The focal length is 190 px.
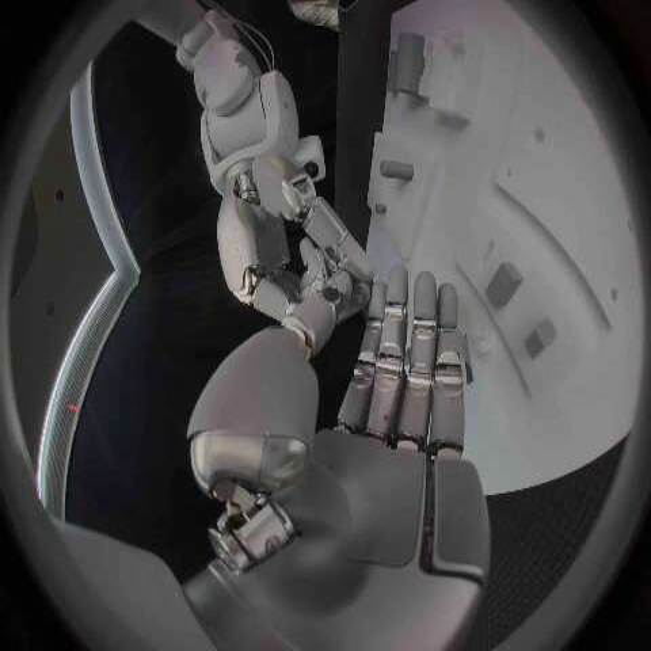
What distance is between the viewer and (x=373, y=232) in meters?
0.32

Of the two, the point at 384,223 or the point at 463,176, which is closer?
the point at 463,176

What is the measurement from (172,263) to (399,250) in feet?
5.60

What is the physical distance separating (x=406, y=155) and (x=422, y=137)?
2.8cm

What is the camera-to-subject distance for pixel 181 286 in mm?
1036

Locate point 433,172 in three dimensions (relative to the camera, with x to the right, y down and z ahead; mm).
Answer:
(105, -122, 142)

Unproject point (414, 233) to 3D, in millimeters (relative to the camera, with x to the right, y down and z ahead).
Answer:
(98, -83, 187)

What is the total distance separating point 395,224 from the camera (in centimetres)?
21.9

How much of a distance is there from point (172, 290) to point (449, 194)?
58.70 inches

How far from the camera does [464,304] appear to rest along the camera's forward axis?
135mm

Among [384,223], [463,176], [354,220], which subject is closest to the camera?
[463,176]

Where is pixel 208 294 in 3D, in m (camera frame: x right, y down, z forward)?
(-0.742, -0.149, 0.996)

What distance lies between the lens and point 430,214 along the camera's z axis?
0.538ft

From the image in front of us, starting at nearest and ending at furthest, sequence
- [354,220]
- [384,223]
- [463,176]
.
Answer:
[463,176], [384,223], [354,220]

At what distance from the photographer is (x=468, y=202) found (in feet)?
0.37

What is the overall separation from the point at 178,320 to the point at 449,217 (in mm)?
1250

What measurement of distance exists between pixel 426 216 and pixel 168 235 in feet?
5.69

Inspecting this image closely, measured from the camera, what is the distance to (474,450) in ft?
0.41

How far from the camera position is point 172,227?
1063 mm

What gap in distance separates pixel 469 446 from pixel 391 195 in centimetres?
25.4

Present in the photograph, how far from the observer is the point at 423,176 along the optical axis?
0.493 feet

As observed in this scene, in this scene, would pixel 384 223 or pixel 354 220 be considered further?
pixel 354 220
